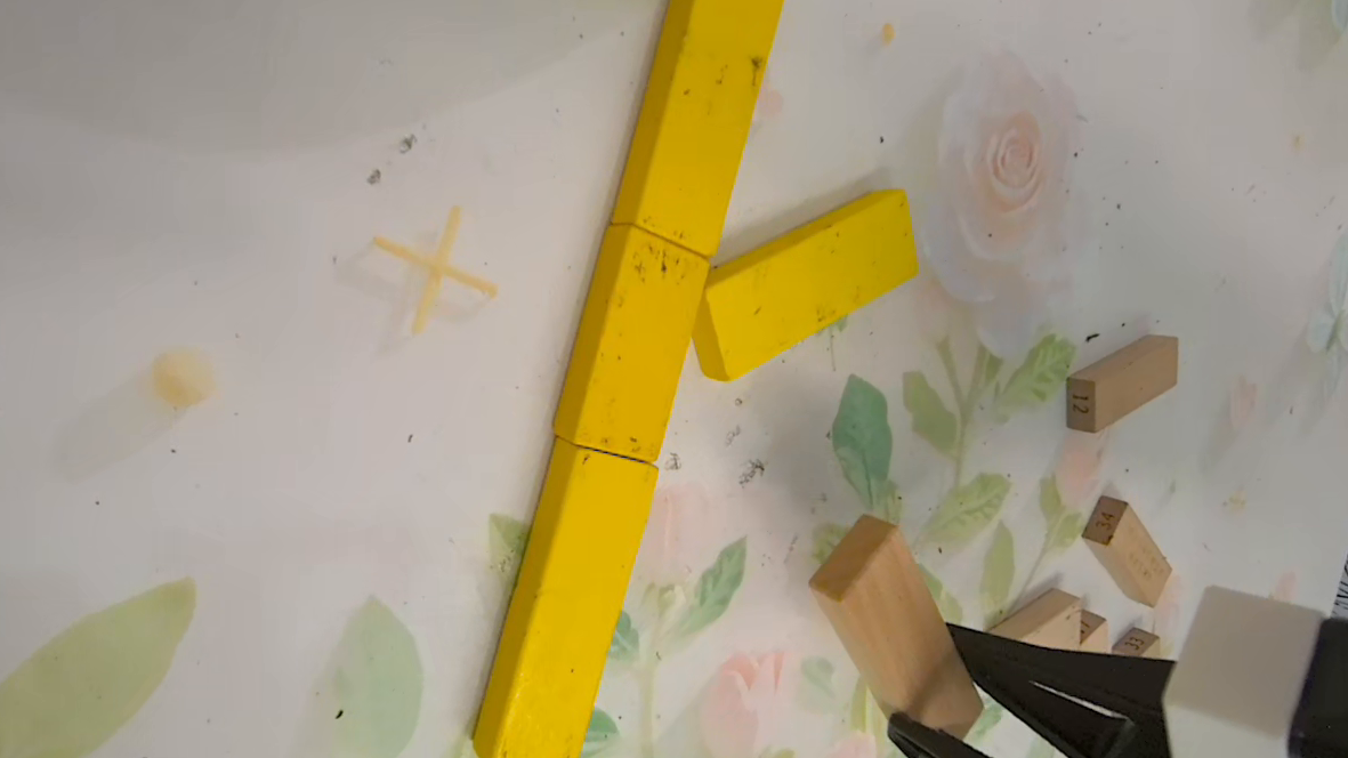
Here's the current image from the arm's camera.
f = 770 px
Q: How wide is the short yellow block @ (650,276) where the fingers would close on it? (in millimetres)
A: 32 mm.
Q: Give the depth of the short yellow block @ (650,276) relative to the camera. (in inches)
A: 8.5 in.
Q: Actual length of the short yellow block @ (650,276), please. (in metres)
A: 0.058 m.
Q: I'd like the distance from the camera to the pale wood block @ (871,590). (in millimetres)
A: 229 mm.
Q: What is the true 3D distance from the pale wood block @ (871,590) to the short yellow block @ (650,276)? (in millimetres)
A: 109 mm.
